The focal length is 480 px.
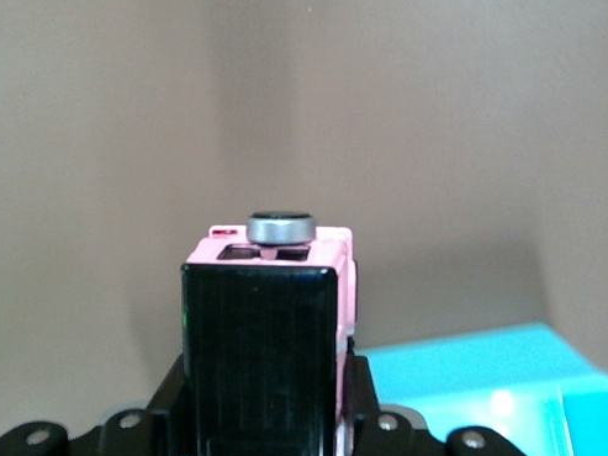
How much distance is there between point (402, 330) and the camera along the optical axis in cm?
36.0

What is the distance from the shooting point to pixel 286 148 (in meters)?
0.351

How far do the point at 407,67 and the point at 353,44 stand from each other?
0.041 meters

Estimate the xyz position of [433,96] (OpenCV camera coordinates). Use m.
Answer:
(0.090, -0.091, 0.327)

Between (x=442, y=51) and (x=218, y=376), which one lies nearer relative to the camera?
(x=218, y=376)

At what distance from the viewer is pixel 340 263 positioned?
144mm

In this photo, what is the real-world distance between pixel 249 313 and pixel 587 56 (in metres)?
0.299

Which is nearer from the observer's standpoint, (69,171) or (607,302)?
(607,302)

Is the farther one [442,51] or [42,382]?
[42,382]

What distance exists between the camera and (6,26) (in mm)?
370

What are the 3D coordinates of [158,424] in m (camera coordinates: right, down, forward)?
(-0.037, 0.050, 0.122)

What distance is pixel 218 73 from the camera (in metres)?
0.349

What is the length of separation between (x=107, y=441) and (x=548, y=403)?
1.096 feet

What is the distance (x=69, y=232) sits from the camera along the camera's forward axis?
393mm

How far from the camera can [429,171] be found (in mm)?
337

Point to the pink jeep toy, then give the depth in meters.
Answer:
(279,268), 0.133 meters

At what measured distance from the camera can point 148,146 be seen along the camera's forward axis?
0.368 metres

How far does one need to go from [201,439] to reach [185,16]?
305mm
